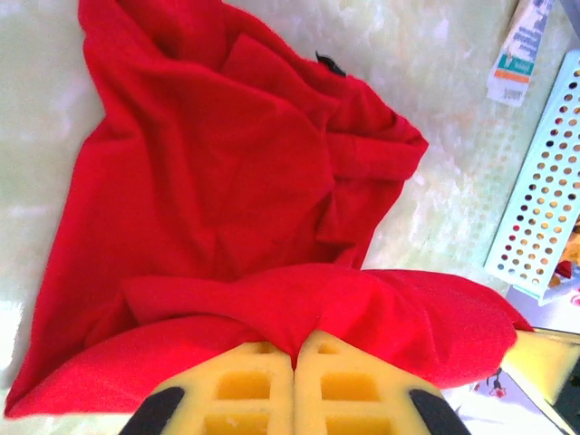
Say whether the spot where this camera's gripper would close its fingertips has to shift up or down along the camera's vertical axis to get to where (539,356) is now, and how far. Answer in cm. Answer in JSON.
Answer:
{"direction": "down", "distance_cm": 4.8}

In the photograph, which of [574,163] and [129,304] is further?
[574,163]

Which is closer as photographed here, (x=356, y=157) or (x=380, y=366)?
(x=380, y=366)

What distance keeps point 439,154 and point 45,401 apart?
358 mm

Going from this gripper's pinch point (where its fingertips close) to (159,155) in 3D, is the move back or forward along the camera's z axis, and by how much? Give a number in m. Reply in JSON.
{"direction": "forward", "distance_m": 0.083}

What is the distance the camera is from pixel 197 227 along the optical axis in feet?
0.67

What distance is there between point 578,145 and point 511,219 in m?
0.12

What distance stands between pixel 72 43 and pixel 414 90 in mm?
247

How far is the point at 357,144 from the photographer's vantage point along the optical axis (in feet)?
0.81

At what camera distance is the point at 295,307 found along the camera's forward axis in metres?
0.08

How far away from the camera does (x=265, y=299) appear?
0.08 metres

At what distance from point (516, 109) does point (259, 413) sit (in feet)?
1.59

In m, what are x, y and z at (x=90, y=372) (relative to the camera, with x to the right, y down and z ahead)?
(-0.089, 0.069, 0.157)

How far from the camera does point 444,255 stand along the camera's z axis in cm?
43.4

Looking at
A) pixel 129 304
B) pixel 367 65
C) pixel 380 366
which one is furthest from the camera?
pixel 367 65

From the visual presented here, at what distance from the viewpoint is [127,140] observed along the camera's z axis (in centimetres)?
16.6

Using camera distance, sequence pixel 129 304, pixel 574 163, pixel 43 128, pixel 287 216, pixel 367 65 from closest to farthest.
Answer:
pixel 43 128 < pixel 129 304 < pixel 287 216 < pixel 367 65 < pixel 574 163

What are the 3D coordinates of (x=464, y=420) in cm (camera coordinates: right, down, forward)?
(36.7, 42.9, 74.2)

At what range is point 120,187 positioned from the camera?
0.17 metres

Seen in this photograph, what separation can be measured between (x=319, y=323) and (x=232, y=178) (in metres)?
0.14

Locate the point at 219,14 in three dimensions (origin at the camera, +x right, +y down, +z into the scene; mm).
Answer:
(-33, -96, 166)

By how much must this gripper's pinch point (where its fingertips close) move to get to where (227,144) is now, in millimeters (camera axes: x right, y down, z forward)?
(-35, -69, 96)

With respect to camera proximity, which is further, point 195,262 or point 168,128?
point 195,262

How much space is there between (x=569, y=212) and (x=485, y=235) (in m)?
0.10

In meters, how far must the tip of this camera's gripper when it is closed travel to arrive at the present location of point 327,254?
0.18

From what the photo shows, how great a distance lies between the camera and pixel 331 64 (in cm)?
22.5

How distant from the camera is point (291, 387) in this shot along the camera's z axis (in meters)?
0.06
